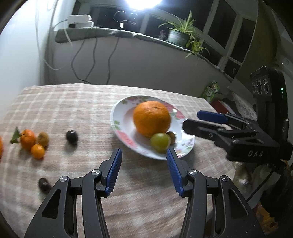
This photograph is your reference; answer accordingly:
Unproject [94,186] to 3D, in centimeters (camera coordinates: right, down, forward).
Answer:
(-3.4, 4.4, 6.2)

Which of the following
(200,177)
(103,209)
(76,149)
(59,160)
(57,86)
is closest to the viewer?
(200,177)

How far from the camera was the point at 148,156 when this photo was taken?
159mm

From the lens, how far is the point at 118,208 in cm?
11.6

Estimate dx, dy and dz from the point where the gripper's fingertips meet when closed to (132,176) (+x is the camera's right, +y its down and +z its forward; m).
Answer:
(-0.018, 0.049, 0.030)

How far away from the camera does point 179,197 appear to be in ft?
0.484

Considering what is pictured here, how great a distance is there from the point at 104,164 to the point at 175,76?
760 mm

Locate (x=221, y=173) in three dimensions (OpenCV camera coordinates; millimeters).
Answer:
(185, 123, 201)

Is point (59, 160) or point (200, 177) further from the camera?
point (59, 160)

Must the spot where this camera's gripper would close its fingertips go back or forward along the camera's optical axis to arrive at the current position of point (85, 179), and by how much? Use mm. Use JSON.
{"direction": "back", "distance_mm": 64}

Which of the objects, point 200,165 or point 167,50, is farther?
point 167,50

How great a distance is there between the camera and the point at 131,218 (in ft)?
0.359

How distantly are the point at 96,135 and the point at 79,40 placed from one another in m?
0.509

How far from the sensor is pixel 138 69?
60.9 cm

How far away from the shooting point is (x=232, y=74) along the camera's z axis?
1573mm

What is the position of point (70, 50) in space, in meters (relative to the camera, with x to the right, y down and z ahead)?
(-0.373, -0.357, 0.390)

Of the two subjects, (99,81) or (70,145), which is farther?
(99,81)

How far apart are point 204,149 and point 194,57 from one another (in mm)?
674

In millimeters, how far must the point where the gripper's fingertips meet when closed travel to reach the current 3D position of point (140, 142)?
78

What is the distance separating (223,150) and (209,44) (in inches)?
73.04

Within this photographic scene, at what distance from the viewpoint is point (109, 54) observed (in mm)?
485

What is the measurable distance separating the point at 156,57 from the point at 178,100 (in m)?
0.355

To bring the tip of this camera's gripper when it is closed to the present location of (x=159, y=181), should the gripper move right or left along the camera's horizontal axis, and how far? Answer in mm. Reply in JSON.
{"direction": "right", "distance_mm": 26}

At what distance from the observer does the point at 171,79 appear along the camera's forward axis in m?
0.729

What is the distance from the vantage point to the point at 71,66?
1.473 feet

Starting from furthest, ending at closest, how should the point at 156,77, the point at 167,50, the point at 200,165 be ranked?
the point at 156,77, the point at 167,50, the point at 200,165

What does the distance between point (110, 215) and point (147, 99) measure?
260 millimetres
